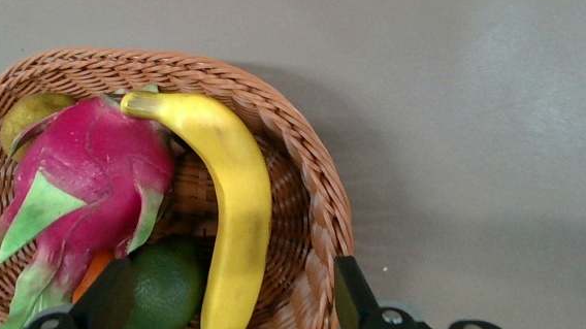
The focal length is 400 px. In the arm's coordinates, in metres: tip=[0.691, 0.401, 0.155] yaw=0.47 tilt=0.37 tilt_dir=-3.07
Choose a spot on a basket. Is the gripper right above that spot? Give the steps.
Basket: pixel (323, 216)
Going straight down, the gripper lands at: (308, 208)
Error right in the picture ~ 0.022 m
Error up in the picture ~ 0.007 m
Picture right, in the arm's axes = (cos(yaw), sin(yaw)) = (cos(0.47), sin(0.47)) = (0.892, 0.453)
Picture up, in the arm's axes = (-sin(yaw), cos(yaw)) = (-0.453, 0.892)
Move = error right * picture right + error up * picture up = 0.022 * (0.892, 0.453) + 0.007 * (-0.453, 0.892) = (0.016, 0.016) m
Target = tip + move = (0.691, 0.401) + (0.016, 0.016) = (0.707, 0.417) m
Distance to move = sqrt(0.016**2 + 0.016**2) = 0.023 m
Lined up (within 0.02 m)? 0.023 >= 0.02, so no
